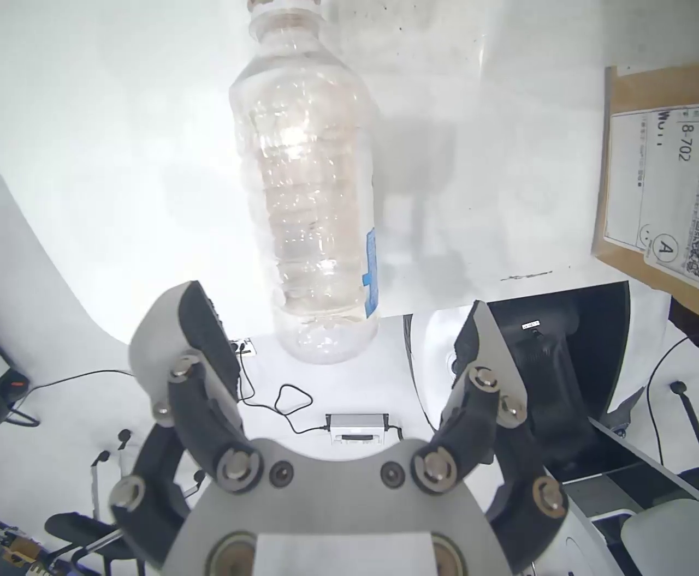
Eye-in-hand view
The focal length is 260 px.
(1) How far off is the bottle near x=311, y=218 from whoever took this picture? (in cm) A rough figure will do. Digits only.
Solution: 12
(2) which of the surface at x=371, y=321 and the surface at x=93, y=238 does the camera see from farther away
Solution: surface at x=93, y=238
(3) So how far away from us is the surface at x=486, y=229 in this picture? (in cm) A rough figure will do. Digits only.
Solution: 17
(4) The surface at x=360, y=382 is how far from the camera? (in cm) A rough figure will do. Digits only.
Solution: 108
